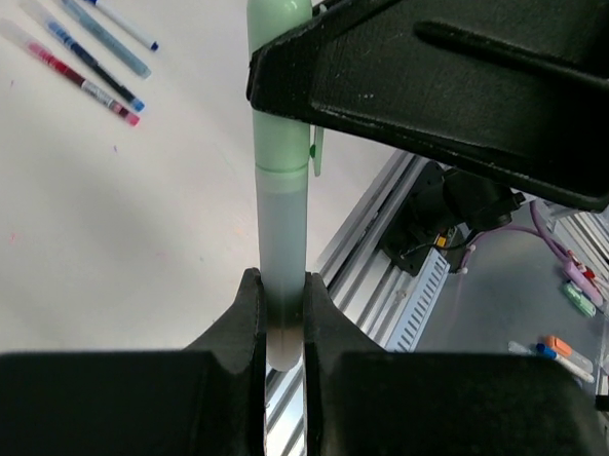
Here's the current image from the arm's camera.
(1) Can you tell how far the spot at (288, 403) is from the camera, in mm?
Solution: 400 millimeters.
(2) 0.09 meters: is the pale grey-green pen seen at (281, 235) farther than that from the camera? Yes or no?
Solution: Yes.
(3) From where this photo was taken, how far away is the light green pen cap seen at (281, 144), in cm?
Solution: 9.8 centimeters.
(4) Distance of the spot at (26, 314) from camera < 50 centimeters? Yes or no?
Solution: Yes.
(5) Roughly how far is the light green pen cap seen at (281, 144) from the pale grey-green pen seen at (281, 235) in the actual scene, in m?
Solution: 0.027 meters.
